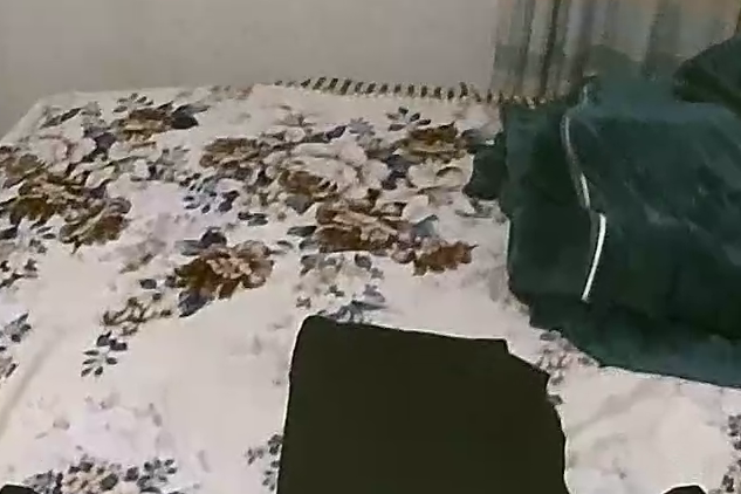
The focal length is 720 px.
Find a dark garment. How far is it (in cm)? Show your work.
Pixel: (398, 424)
Edge pixels: (286, 419), (560, 423)
Apparent size = √((560 - 286)² + (423 - 419)²) = 274 px
True size ≈ 35.1 cm
Distance from the camera = focal length × true size / apparent size = 720 × 35.1 / 274 = 92.2 cm
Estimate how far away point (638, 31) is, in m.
1.561
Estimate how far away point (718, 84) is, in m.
1.238
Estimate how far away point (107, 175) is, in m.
1.268
